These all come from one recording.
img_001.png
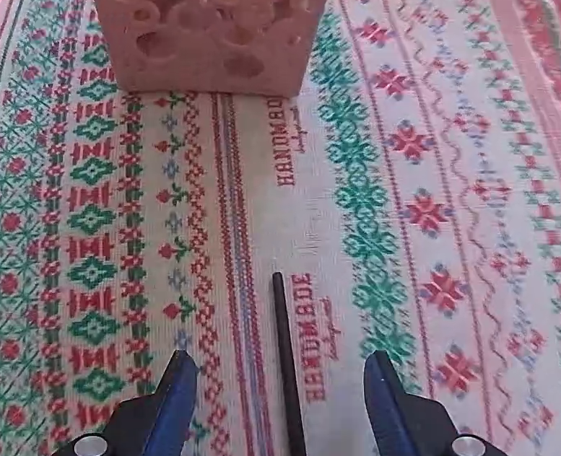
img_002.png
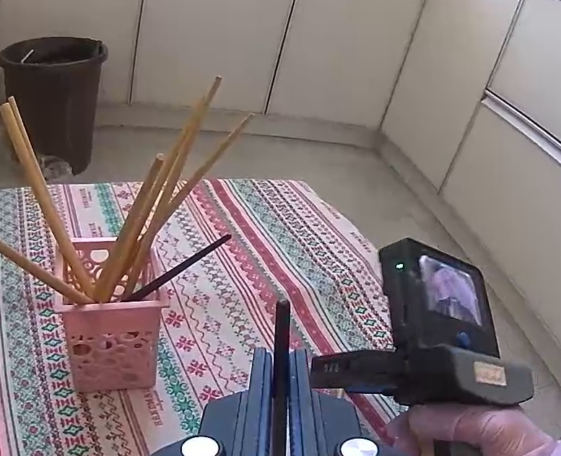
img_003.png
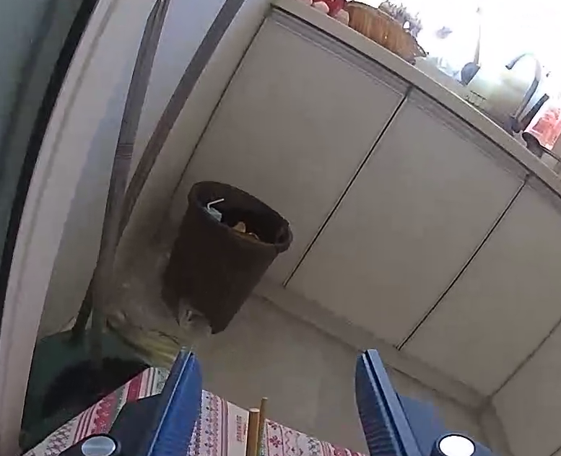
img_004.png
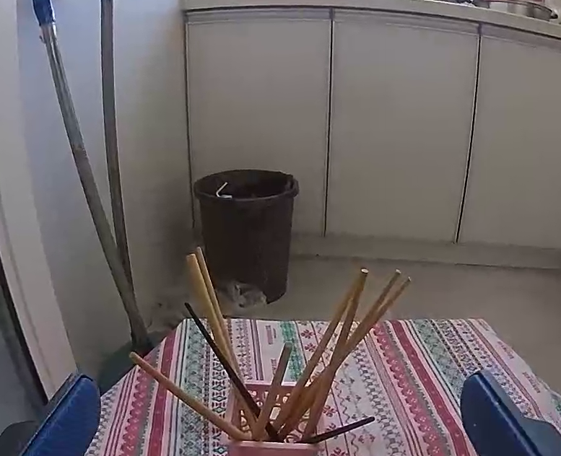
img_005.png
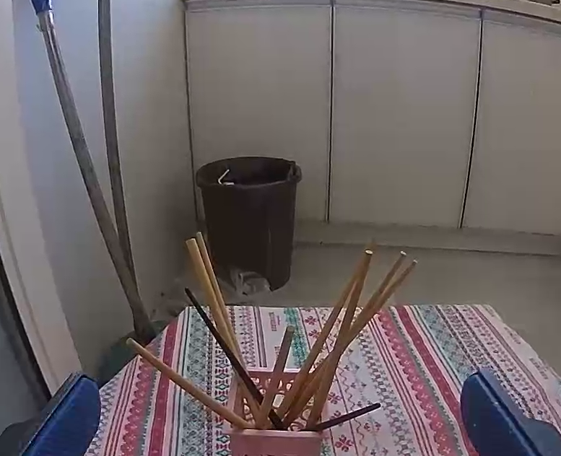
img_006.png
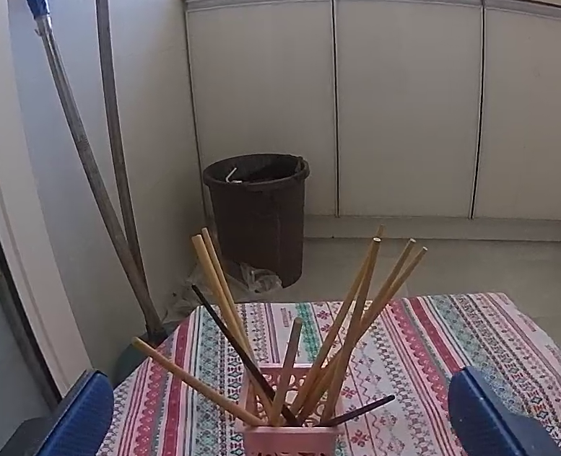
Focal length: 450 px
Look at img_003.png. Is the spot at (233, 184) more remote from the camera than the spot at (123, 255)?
Yes.
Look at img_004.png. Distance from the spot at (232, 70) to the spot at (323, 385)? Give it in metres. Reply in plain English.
The distance of the spot at (323, 385) from the spot at (232, 70) is about 1.015 metres.
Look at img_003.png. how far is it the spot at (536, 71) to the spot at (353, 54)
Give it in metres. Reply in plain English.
The distance from the spot at (536, 71) to the spot at (353, 54) is 0.782 metres.
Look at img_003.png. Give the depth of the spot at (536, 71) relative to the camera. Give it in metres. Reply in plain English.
In camera coordinates, the spot at (536, 71) has a depth of 1.319 metres.
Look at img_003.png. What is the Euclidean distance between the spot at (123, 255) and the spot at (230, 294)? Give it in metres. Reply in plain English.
Measured in 3D, the distance from the spot at (123, 255) to the spot at (230, 294) is 0.266 metres.
